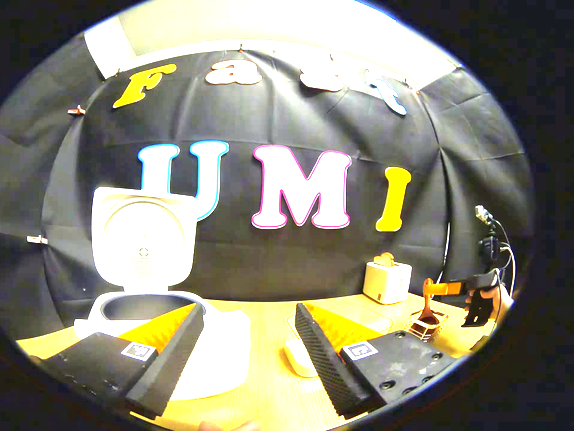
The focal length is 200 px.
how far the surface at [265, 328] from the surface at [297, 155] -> 25.0 inches
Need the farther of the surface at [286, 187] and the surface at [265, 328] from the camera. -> the surface at [286, 187]
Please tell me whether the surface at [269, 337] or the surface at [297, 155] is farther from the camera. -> the surface at [297, 155]
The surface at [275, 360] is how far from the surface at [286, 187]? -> 22.0 inches
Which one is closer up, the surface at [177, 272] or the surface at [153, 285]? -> the surface at [153, 285]
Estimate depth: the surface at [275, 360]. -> 12.4 inches
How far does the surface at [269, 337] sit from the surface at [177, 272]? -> 12.5 inches
